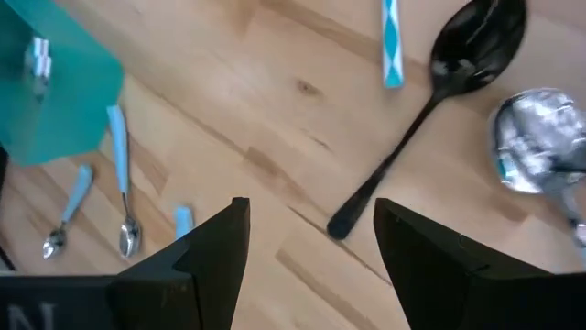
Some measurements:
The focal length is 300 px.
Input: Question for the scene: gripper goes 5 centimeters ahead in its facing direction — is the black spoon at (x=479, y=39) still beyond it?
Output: Yes
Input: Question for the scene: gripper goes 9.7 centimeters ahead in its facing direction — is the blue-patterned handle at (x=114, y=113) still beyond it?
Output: Yes
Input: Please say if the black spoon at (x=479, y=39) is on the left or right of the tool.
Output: Right
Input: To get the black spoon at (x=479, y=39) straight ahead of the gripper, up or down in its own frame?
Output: Up
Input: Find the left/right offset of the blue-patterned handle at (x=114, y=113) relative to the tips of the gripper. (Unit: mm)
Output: Left: 188 millimeters
